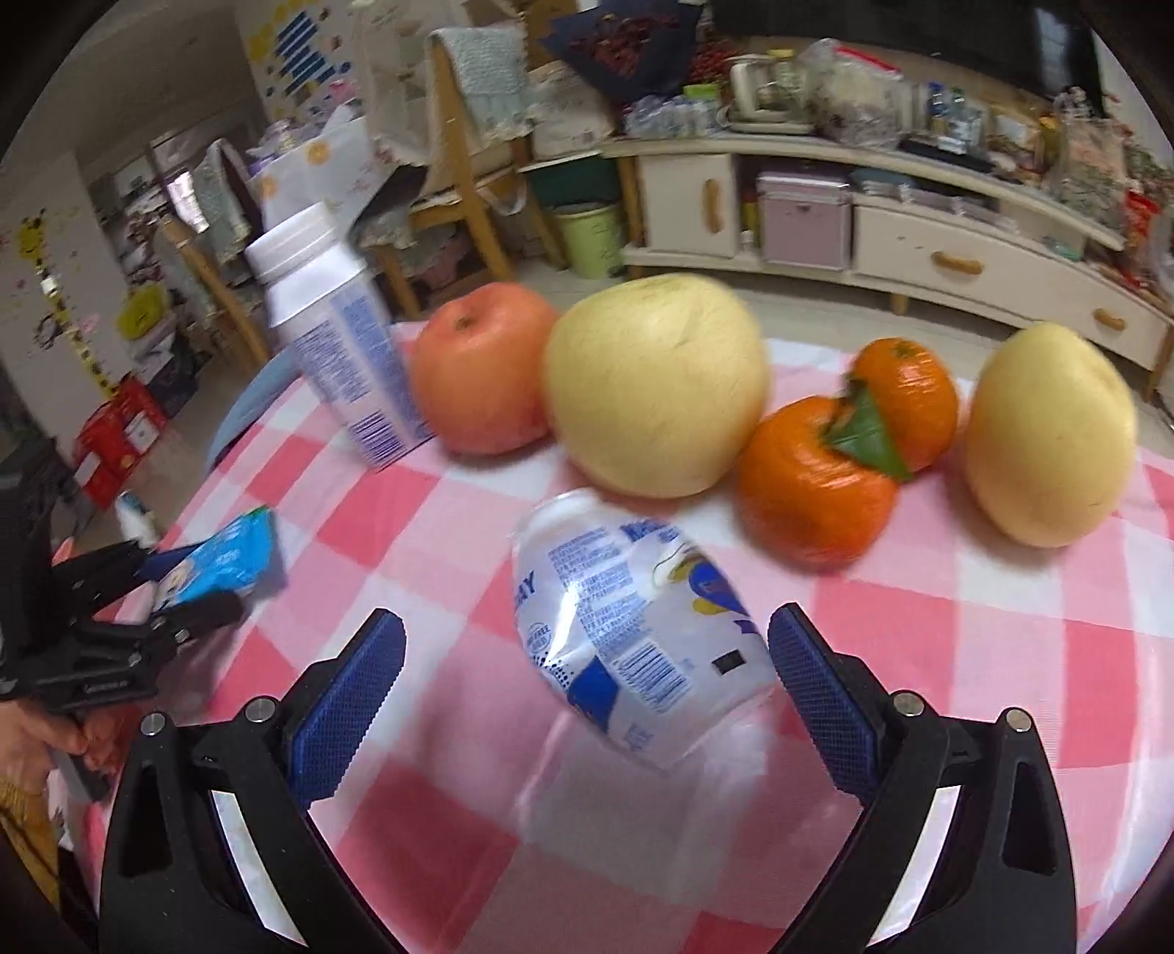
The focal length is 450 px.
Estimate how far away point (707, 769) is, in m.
0.105
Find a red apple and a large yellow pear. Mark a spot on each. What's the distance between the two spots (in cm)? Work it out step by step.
Red apple: pixel (481, 370), depth ≈ 16.8 cm
Large yellow pear: pixel (656, 386), depth ≈ 12.5 cm
Gap in the image plane ≈ 6.3 cm
Depth gap = 16.8 - 12.5 = 4.3 cm
Straight-line distance = √(gap in the image plane² + depth gap²) = √(6.3² + 4.3²) = 7.6 cm
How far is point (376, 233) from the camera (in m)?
1.101
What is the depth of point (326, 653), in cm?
15.3
